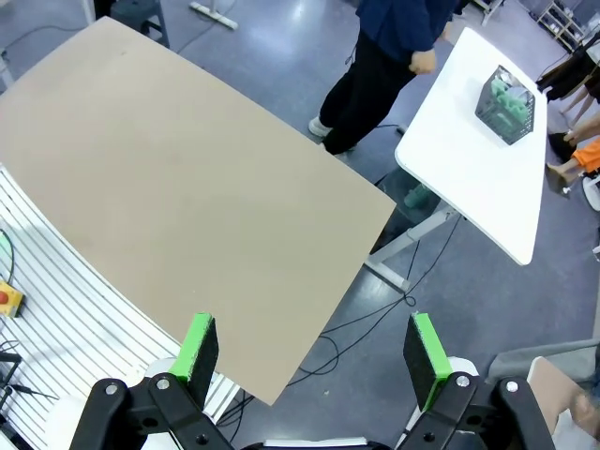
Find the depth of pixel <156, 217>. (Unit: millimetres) 721 millimetres
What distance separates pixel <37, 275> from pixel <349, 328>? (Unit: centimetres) 140.0 centimetres
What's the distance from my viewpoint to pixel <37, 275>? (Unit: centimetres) 72.0 centimetres
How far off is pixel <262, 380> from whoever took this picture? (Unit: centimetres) 66.2 centimetres
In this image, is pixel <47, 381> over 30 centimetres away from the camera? Yes
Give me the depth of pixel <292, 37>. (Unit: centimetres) 230.1 centimetres
